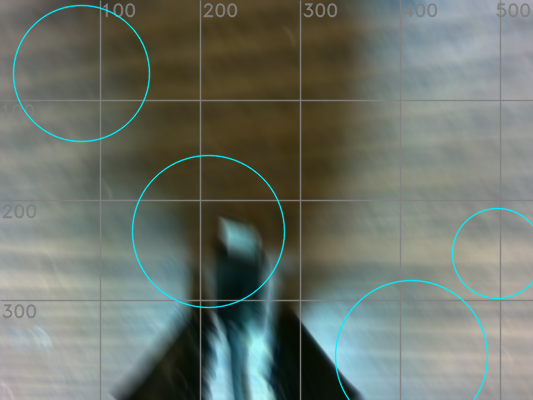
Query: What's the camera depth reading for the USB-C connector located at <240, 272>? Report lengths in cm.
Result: 8.3
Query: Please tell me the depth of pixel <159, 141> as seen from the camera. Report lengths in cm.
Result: 7.5
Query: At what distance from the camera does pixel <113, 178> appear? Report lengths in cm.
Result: 7.8
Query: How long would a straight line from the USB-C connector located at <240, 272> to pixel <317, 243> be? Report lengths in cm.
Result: 1.9
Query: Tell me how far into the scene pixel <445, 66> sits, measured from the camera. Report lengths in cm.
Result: 7.0
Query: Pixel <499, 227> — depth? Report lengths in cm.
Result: 8.5
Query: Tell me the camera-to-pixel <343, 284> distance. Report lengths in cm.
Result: 9.2
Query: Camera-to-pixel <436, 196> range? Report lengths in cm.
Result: 8.1
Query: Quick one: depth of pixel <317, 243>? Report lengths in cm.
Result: 8.6
